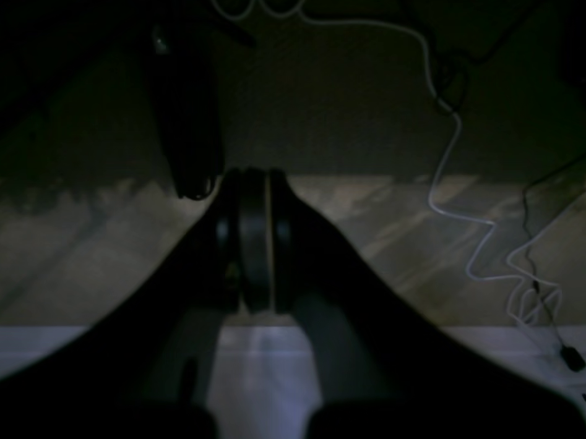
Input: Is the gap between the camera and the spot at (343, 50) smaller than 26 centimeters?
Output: Nope
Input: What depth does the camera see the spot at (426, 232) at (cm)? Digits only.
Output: 90.0
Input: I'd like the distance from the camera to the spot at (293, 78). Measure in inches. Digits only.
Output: 24.6
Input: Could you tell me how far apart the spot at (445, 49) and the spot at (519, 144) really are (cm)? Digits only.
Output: 29.4
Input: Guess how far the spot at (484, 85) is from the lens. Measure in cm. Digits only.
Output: 67.7
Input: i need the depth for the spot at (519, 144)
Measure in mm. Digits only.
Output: 769
